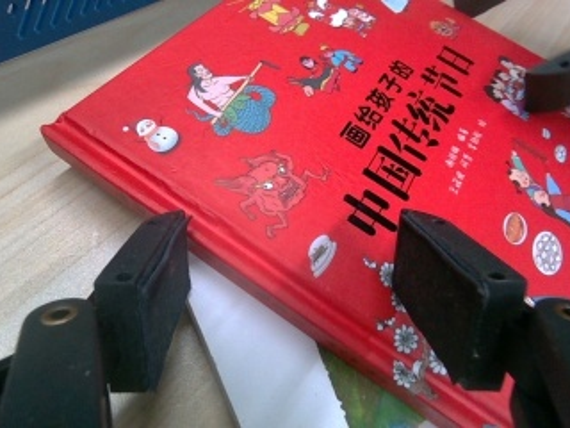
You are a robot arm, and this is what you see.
Seen from the camera, the spot at x=382, y=236 lies at a depth of 0.104m.
Seen from the camera, the spot at x=431, y=179 lies at a depth of 0.124m.
Seen from the camera, the spot at x=367, y=239 lies at a depth of 0.103m.
Seen from the camera, the spot at x=339, y=246 lies at a depth of 0.100m.
